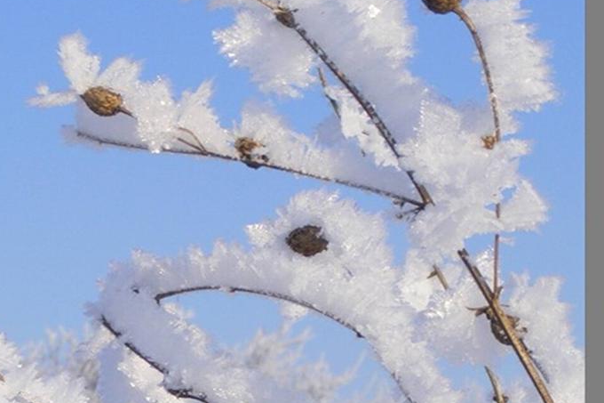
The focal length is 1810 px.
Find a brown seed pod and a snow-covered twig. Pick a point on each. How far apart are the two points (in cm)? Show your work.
Brown seed pod: pixel (104, 101), depth ≈ 53.9 cm
Snow-covered twig: pixel (237, 158), depth ≈ 54.3 cm
Gap in the image plane ≈ 4.3 cm
Depth gap = 54.3 − 53.9 = 0.4 cm
Distance = √(gap in the image plane² + depth gap²) = √(4.3² + 0.4²) = 4.3 cm
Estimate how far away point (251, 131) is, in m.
0.544
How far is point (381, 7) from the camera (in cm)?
52.4
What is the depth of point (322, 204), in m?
0.581
